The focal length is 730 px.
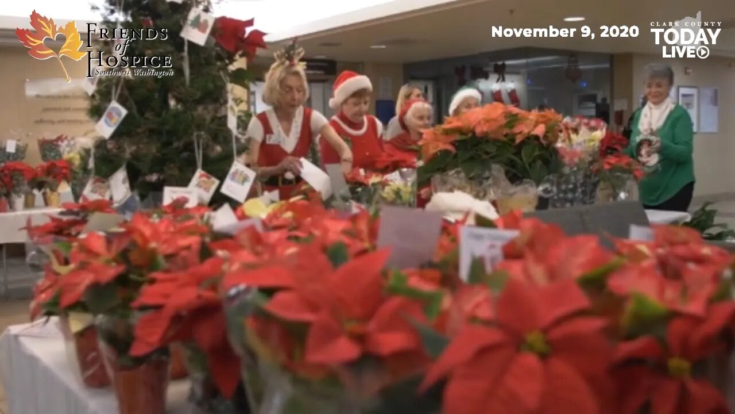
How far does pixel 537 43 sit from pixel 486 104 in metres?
7.95

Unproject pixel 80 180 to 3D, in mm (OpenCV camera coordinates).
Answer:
(-989, -92, 2504)

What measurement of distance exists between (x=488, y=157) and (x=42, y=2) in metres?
6.36

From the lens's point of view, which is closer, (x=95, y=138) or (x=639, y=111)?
(x=95, y=138)

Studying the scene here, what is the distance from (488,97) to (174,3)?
31.9 feet

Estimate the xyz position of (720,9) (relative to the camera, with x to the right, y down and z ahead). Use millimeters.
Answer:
(3572, -1997, 7367)

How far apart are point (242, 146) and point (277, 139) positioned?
1.20 metres

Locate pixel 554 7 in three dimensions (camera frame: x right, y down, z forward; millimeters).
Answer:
(1800, -1910, 6988)

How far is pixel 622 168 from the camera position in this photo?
289 centimetres

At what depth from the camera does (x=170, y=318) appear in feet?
2.91

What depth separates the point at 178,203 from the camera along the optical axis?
64.1 inches

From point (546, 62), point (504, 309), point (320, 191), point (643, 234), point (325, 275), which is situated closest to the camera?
point (504, 309)

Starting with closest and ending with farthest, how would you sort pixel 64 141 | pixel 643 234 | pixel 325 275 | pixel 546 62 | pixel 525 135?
pixel 325 275 < pixel 643 234 < pixel 525 135 < pixel 64 141 < pixel 546 62

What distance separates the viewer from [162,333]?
88cm

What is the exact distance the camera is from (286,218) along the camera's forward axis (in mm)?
1201

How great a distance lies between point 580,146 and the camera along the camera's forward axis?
262 centimetres

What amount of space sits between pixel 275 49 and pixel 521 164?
23.3ft

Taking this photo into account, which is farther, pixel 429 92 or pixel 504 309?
pixel 429 92

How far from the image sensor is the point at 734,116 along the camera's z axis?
1210 centimetres

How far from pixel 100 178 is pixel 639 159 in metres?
2.68

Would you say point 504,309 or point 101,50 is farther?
point 101,50

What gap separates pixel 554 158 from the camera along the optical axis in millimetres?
2490

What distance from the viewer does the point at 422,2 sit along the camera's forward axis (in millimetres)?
6727
